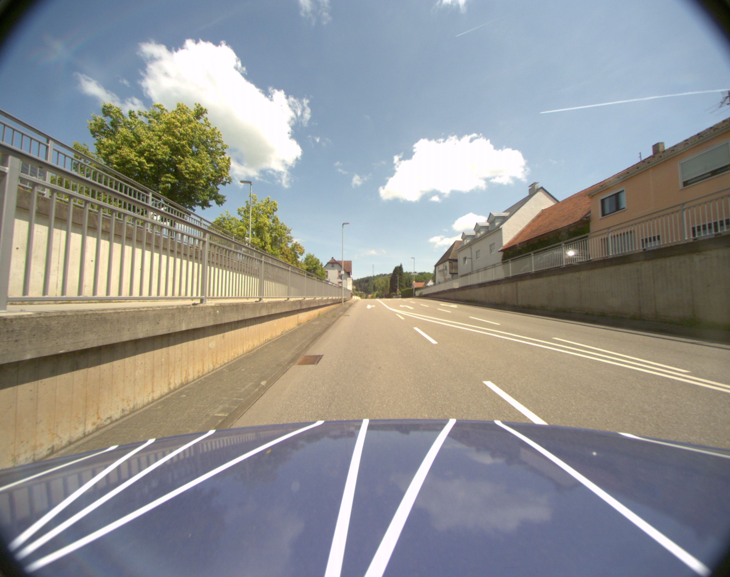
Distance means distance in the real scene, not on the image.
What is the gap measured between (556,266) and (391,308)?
1209 cm

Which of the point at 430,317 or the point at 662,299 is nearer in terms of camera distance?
the point at 662,299

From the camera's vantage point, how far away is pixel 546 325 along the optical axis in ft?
34.9

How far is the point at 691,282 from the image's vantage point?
7.78m

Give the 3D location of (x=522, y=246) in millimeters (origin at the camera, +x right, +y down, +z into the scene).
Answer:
(16555, -4729, 27286)

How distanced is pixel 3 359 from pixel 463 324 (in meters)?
11.9

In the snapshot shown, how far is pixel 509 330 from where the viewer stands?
9557 mm

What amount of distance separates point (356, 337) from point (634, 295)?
10347mm

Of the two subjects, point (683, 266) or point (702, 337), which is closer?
point (702, 337)

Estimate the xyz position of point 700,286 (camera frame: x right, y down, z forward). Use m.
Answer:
(9.88, -0.15, 7.60)

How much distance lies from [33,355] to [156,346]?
1.19m

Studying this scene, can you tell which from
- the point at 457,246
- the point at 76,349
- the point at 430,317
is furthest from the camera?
the point at 457,246

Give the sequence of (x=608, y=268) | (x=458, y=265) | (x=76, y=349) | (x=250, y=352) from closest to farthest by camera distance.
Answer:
(x=76, y=349) < (x=250, y=352) < (x=608, y=268) < (x=458, y=265)

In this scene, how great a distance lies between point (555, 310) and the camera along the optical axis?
1349 cm

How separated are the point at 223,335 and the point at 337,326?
7240 mm

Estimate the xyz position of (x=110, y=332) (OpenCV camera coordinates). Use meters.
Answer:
(-2.64, 0.42, 2.64)

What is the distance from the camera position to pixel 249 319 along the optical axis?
5.73 m

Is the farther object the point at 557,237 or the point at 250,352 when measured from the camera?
the point at 557,237

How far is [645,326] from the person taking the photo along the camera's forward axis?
8793mm

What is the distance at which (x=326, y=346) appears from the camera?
25.7 ft

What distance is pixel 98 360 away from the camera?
251 cm

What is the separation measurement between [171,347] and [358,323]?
978cm

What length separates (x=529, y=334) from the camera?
28.9ft
